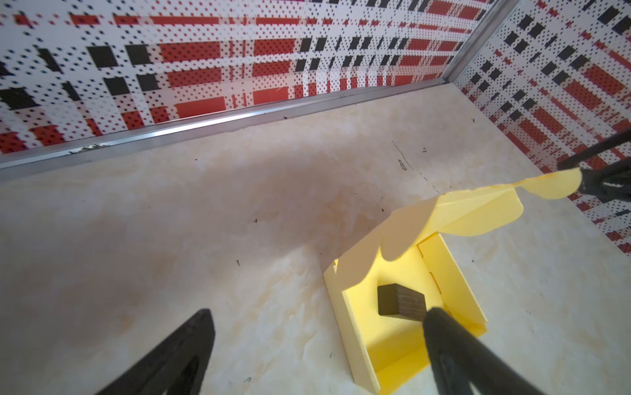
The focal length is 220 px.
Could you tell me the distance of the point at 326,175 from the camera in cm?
32.7

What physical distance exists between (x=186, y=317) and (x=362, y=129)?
354mm

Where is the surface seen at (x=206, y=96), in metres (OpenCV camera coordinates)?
(-0.168, -0.136, 0.328)

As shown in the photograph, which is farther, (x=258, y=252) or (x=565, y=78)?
(x=565, y=78)

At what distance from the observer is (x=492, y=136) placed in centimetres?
53.4

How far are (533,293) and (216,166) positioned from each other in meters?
0.489

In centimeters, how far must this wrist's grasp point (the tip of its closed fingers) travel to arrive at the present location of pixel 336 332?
16.1

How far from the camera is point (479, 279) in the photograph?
1.043 feet

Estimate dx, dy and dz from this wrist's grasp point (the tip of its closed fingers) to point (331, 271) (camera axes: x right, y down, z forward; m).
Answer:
(0.013, 0.023, 0.134)

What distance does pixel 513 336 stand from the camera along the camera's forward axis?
29.0 centimetres

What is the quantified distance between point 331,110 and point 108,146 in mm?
323

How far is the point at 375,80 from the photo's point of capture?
51.3 centimetres

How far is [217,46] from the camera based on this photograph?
28.5 centimetres

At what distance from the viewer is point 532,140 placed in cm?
57.2

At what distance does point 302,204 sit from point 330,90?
0.272 m

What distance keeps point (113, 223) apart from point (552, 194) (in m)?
0.407

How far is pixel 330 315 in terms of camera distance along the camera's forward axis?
0.237 metres

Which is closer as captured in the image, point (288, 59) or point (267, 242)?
point (267, 242)

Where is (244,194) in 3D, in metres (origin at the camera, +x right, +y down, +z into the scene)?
(-0.093, -0.001, 0.275)

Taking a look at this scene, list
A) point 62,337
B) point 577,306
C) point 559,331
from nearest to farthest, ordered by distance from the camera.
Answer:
point 62,337
point 559,331
point 577,306

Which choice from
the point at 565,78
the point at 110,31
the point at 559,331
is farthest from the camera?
the point at 565,78

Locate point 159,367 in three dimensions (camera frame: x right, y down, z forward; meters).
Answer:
(-0.050, 0.050, 0.068)

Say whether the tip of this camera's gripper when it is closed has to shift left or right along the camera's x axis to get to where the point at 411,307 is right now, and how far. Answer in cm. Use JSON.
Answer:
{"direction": "right", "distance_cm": 10.4}

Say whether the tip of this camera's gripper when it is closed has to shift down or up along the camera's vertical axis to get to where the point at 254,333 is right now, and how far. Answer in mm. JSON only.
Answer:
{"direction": "down", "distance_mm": 71}

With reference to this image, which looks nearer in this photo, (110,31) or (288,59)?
(110,31)

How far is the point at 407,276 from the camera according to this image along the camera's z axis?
0.937 ft

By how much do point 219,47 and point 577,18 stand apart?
0.703 m
